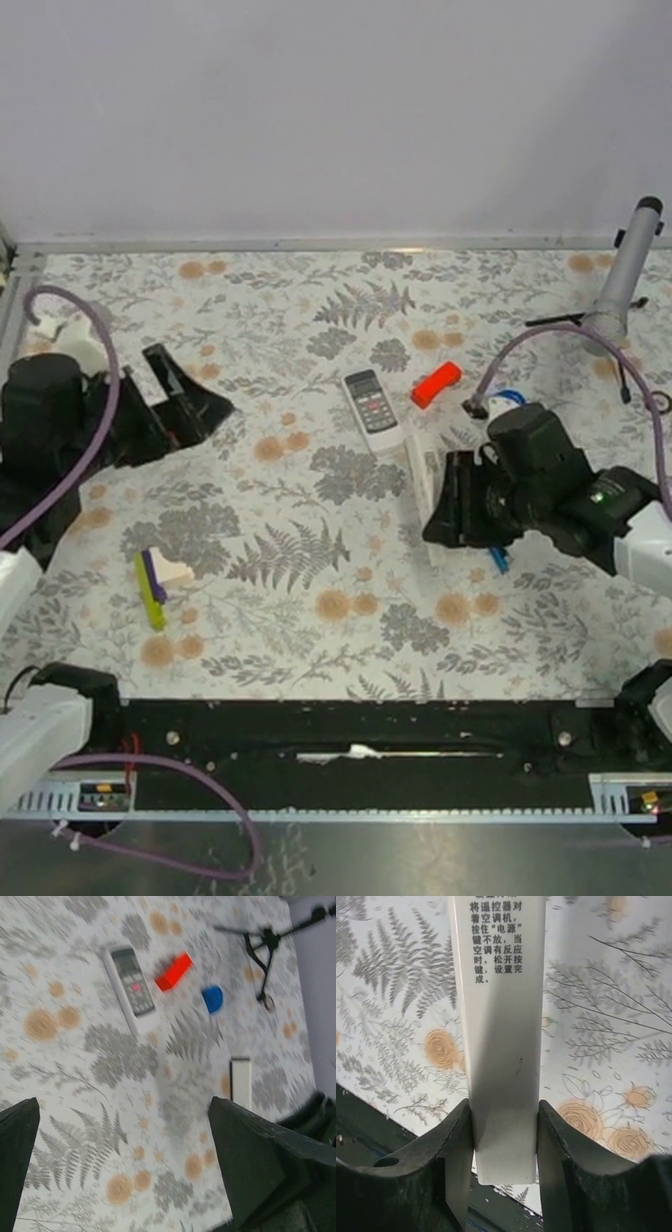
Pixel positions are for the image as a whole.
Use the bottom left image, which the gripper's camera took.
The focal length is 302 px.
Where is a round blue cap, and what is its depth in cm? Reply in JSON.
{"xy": [212, 998], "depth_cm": 55.1}
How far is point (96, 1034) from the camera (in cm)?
41.3
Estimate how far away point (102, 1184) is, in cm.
39.2
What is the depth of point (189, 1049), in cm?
52.0
